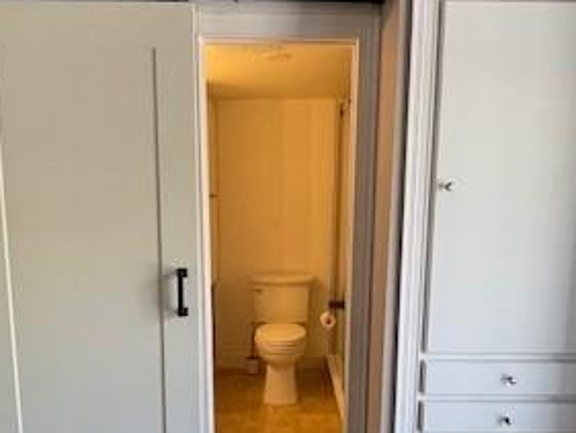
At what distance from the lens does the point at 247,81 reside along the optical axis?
339cm

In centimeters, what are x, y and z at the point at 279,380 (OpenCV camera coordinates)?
(-5, 101, 337)

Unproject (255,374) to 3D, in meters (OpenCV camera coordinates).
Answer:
(-0.23, 1.13, 3.90)

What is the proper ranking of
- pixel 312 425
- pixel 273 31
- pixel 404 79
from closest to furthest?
pixel 404 79, pixel 273 31, pixel 312 425

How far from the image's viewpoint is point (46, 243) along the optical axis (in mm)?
2056

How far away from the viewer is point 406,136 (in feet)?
5.79

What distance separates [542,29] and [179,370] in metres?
1.69

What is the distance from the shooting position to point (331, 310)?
146 inches

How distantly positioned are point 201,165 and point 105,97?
0.40 metres

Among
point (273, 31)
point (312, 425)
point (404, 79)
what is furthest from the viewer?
point (312, 425)

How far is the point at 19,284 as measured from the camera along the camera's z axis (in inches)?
81.5

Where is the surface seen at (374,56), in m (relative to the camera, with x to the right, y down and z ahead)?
(0.31, -0.56, 2.07)

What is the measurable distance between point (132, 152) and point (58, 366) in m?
0.86

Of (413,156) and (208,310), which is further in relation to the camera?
(208,310)

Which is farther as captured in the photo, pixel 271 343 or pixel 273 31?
pixel 271 343

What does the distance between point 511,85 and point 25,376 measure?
200 cm

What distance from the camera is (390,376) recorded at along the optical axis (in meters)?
1.85

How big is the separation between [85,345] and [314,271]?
2.11 meters

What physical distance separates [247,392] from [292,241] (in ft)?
3.60

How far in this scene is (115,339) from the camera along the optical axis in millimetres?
2101

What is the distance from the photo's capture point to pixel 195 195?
2.05m

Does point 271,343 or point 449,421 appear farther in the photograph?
point 271,343

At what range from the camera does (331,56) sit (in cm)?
295
